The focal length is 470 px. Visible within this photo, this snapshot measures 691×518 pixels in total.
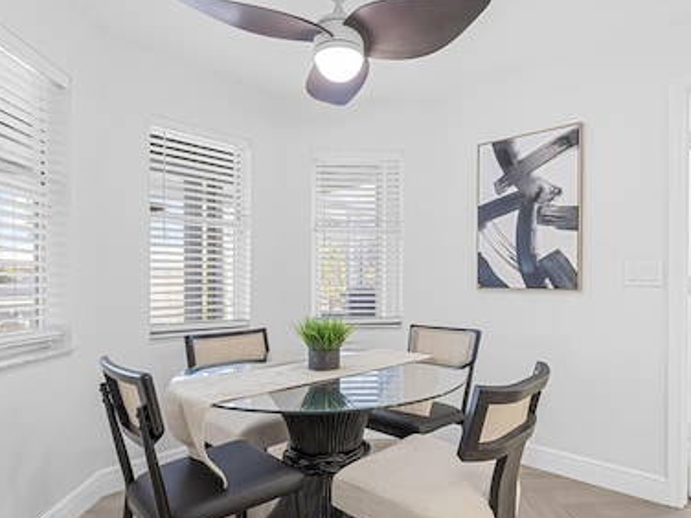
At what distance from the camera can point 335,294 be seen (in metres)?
3.57

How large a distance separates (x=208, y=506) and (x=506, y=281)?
225cm

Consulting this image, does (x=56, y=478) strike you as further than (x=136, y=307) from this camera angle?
No

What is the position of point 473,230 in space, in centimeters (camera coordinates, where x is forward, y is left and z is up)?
(325, -91, 19)

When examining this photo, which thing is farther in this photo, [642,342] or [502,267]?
[502,267]

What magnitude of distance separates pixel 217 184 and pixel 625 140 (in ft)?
8.27

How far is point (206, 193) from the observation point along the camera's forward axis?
126 inches

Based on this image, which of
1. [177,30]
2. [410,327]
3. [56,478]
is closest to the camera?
[56,478]

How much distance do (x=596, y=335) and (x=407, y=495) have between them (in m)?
1.78

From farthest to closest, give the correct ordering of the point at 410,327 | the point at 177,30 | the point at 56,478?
the point at 410,327 → the point at 177,30 → the point at 56,478

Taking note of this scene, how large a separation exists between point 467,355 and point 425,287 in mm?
889

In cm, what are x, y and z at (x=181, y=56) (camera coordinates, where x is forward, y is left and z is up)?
(299, 97, 121)

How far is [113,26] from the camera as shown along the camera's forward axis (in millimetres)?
2693

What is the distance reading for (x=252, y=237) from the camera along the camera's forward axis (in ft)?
11.0

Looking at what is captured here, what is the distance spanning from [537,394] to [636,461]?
5.09 feet

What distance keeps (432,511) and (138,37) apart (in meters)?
2.83

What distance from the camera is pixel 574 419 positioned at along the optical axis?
2715mm

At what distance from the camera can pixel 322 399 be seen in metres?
1.70

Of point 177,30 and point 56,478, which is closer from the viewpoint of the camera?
point 56,478

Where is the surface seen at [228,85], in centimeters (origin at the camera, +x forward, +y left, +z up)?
(329, 76, 115)

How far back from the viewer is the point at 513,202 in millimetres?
3016

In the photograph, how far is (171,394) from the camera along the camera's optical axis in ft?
5.60

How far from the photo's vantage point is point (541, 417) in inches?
113
